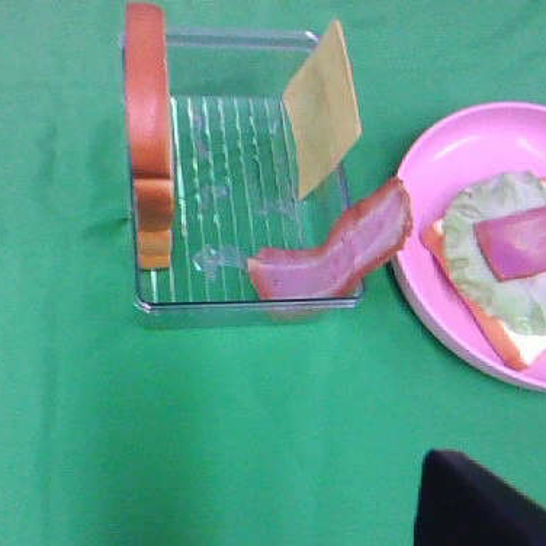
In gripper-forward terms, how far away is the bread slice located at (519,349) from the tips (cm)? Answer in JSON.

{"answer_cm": 30.1}

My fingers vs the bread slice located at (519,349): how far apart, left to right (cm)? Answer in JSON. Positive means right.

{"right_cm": 20.0}

